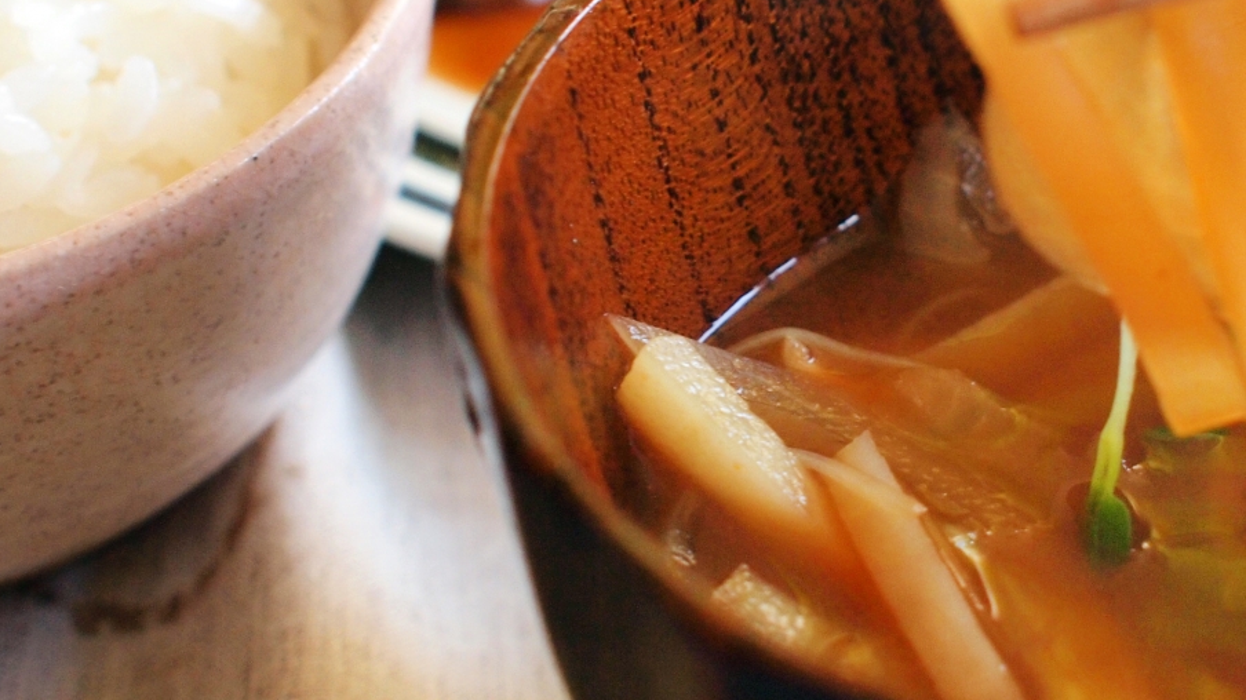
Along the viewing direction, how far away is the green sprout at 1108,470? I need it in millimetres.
203
